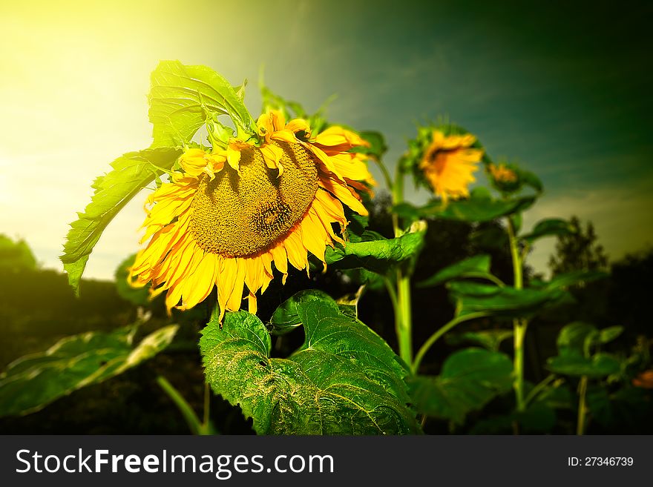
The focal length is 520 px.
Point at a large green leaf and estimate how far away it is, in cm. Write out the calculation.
Pixel: (309, 376)
Edges: (201, 350), (409, 398)
Size in the image = sqrt((409 - 201)^2 + (398 - 350)^2) = 213 px
Real size: about 18.6 cm
Distance = focal length * real size / size in the image = 520 * 18.6 / 213 = 45.4 cm
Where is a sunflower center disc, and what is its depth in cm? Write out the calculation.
Pixel: (254, 202)
Edges: (196, 239), (314, 162)
Size in the image = sqrt((314 - 196)^2 + (239 - 162)^2) = 141 px
Real size: about 13.6 cm
Distance = focal length * real size / size in the image = 520 * 13.6 / 141 = 50.2 cm
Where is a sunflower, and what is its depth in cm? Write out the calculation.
Pixel: (248, 213)
Edges: (132, 284), (363, 141)
Size in the image = sqrt((363 - 132)^2 + (284 - 141)^2) = 272 px
Real size: about 27.0 cm
Distance = focal length * real size / size in the image = 520 * 27.0 / 272 = 51.6 cm
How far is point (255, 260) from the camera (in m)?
0.528
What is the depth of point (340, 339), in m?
0.481
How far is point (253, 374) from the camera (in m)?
0.445
